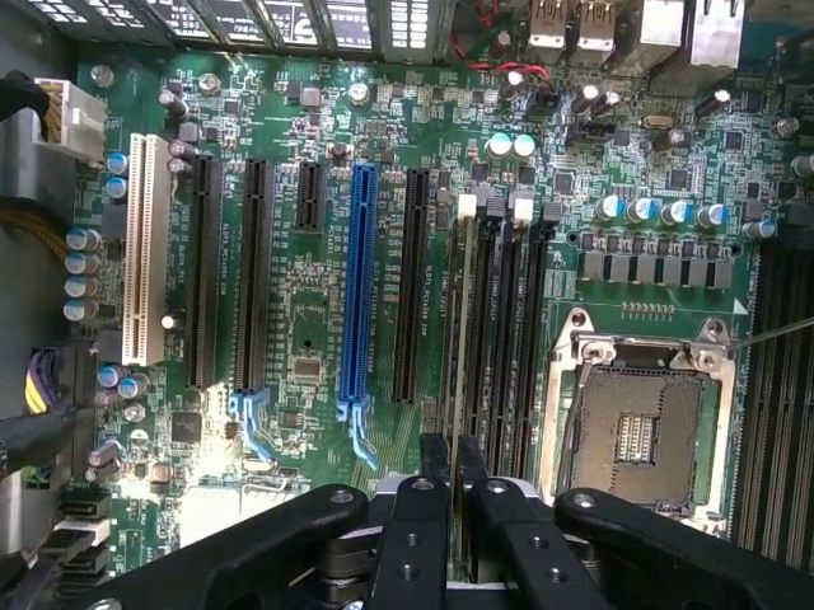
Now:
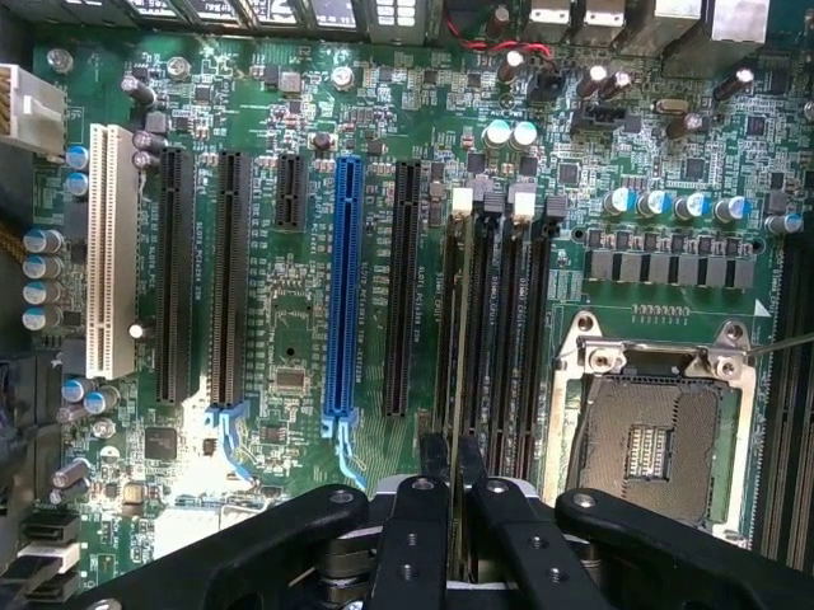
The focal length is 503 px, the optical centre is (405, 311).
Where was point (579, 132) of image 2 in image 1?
[573, 145]
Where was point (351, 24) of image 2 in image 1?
[367, 45]
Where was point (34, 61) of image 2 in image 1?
[79, 76]
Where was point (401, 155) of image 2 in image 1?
[411, 164]
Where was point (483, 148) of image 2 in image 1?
[486, 158]
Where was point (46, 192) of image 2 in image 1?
[86, 195]
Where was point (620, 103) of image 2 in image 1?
[610, 119]
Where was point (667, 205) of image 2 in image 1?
[653, 211]
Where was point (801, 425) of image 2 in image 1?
[776, 413]
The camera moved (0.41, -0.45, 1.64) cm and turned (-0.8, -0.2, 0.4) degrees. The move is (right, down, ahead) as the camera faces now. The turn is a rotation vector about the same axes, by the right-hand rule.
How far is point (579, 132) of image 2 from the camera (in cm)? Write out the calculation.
Match in image 1: (573, 145)
Lens distortion: small
Corrected for the turn = (573, 145) rotated by (0.8, 0.2, -0.4) degrees = (575, 136)
Disparity in x = 575 − 579 = -4 px, too small to triangulate
Estimated depth ≈ 17.8 cm
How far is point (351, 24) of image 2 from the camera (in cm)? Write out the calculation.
Match in image 1: (367, 45)
Lens distortion: small
Corrected for the turn = (367, 45) rotated by (0.8, 0.2, -0.4) degrees = (367, 36)
Disparity in x = 367 − 351 = 16 px
Pixels from centre = 367 − 405 = -38 px
Depth = (focal length × move right − pixels from centre × move ahead) ÷ disparity = (503 × 0.41 − (-38) × 1.64) ÷ 16 = (206.23 − (-62.32)) ÷ 16 = 268.55 ÷ 16 = 16.8 cm
